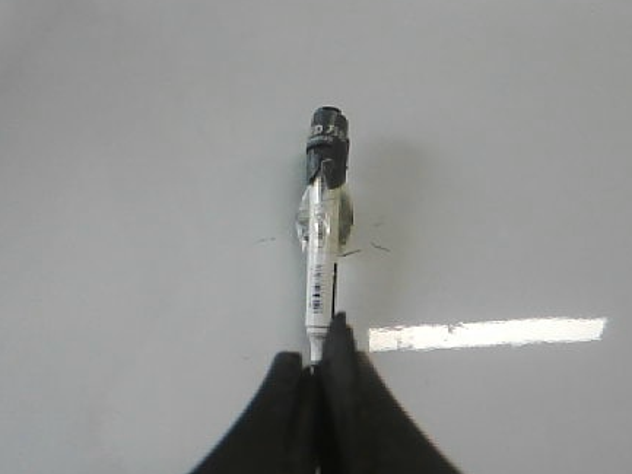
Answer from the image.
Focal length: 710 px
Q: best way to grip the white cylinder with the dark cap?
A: Close the fingers gently across its narrow body so it doesn't roll or slip.
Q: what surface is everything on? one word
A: whiteboard
Q: Would you say the spot at [548, 72] is behind the spot at [409, 429], depth-wise, from the camera's view? Write 1 for yes and 0 for no.
A: 1
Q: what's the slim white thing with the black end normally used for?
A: writing or drawing
Q: please estimate depth for the marker at [318, 273]
A: Maybe 31.7 centimeters.
Q: Checking: how far is the spot at [225, 295] from my camera right now?
A: Around 37.0 centimeters.
